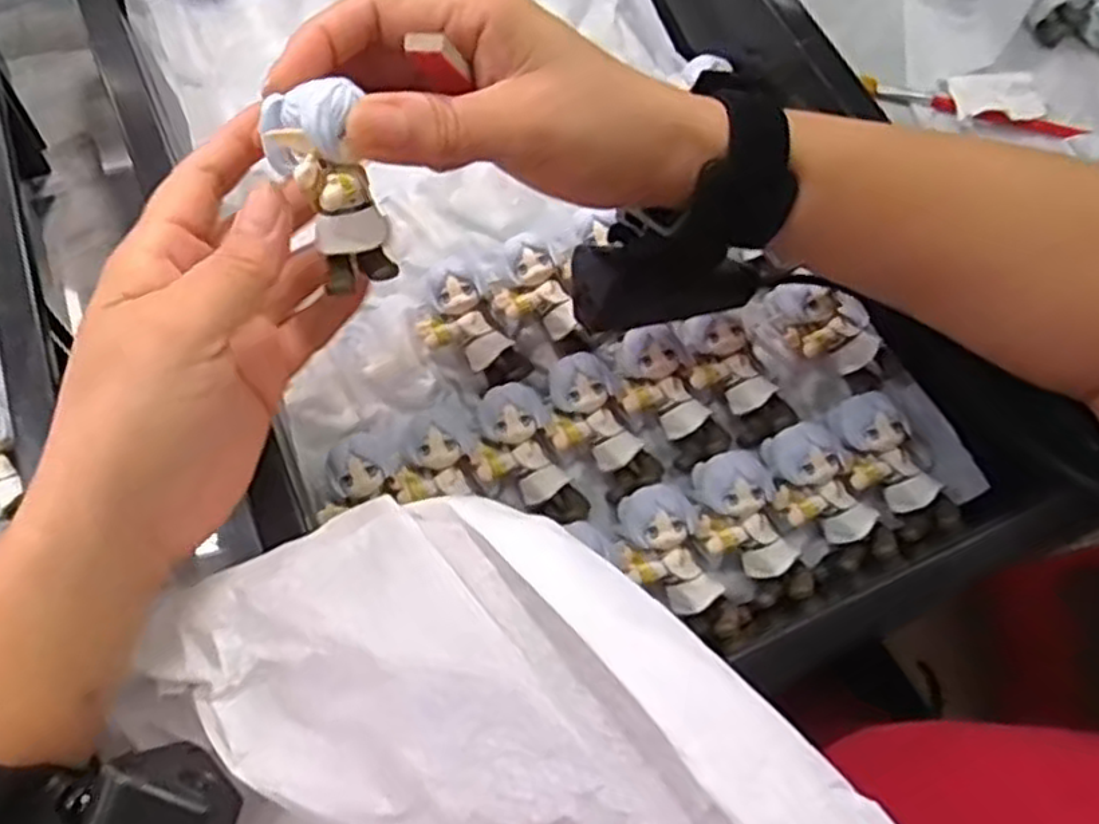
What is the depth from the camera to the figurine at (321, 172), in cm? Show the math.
Opposite edges: (304, 83), (347, 291)
Real span across the view ≈ 6.3 cm
Span in the image = √((347 − 304)² + (291 − 83)²) = 212 px
Focal length ≈ 870 px
Distance = focal length × real span ÷ span in the image = 870 × 6.3 ÷ 212 = 25.9 cm
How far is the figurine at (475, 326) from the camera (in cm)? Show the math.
Opposite edges: (448, 274), (521, 380)
Real span across the view ≈ 5.7 cm
Span in the image = √((521 − 448)² + (380 − 274)²) = 129 px
Distance = focal length × real span ÷ span in the image = 870 × 5.7 ÷ 129 = 38.4 cm
